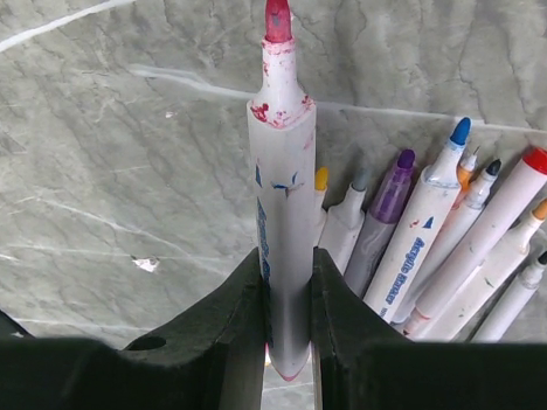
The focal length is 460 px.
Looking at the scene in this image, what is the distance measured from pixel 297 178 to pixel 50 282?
0.143 m

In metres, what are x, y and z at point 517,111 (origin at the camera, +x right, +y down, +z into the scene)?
(0.071, -0.027, 0.129)

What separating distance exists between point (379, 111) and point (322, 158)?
0.076 feet

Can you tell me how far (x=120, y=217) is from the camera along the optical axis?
0.162m

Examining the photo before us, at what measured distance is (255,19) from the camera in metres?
0.113

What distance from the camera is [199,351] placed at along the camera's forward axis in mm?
71

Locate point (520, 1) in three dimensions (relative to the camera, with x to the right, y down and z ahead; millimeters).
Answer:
(61, -50, 107)

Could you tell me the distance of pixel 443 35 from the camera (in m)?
0.114

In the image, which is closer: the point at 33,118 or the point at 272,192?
the point at 272,192

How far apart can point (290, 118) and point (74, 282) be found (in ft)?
0.478

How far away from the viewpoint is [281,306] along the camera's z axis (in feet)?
0.387

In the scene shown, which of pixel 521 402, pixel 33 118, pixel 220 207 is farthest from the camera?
pixel 220 207

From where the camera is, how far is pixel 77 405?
35 mm

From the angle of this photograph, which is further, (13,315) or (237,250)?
(13,315)

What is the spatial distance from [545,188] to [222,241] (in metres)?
0.114

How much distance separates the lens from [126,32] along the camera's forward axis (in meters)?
0.117

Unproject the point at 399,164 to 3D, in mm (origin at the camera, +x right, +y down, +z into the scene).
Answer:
(38, -12, 137)

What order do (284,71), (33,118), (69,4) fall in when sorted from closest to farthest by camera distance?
1. (284,71)
2. (69,4)
3. (33,118)

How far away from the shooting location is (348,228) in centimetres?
15.1

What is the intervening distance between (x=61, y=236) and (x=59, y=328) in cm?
6.5

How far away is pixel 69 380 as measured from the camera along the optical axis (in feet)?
0.112

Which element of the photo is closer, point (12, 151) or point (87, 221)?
point (12, 151)

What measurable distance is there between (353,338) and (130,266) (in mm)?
124
